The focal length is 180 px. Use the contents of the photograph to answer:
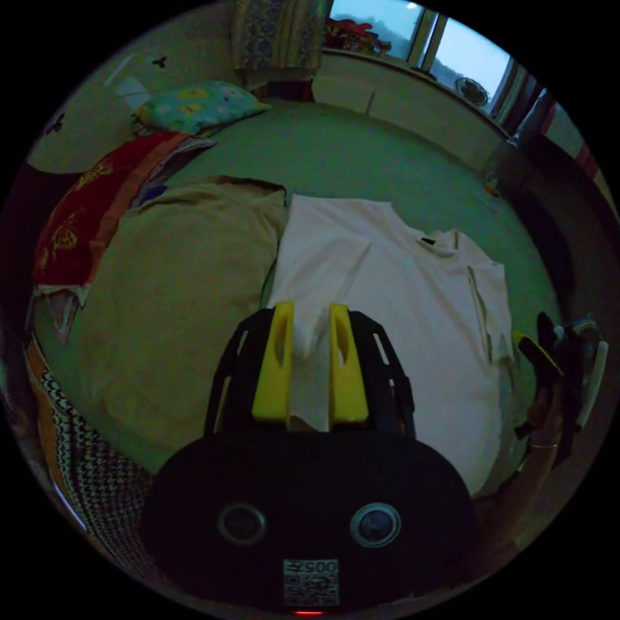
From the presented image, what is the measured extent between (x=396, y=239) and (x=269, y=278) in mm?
269

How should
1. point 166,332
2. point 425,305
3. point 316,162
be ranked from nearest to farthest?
point 166,332
point 425,305
point 316,162

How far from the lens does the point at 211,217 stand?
240 mm

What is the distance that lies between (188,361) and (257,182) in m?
0.322

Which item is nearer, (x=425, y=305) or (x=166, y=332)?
(x=166, y=332)

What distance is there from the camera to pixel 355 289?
292 mm

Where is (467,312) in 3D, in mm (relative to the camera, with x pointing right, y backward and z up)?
(322, -298, 7)

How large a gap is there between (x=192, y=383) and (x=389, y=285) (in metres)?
0.339

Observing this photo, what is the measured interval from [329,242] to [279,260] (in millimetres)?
99

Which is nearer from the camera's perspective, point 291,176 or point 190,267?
point 190,267

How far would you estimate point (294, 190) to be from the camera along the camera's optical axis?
352 millimetres

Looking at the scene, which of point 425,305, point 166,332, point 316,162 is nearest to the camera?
point 166,332

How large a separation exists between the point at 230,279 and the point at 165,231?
0.157 metres

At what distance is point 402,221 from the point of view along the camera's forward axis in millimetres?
365

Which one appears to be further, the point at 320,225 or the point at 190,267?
the point at 320,225

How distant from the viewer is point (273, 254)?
270 mm

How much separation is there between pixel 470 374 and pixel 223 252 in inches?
18.94

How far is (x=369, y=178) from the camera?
41.4 cm

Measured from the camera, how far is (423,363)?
0.851 feet

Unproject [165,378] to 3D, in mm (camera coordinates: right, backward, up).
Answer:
(-198, -186, -83)

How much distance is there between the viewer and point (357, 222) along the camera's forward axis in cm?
33.9

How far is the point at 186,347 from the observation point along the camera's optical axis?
200mm

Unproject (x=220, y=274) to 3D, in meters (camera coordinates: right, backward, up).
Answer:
(-0.127, -0.226, 0.057)
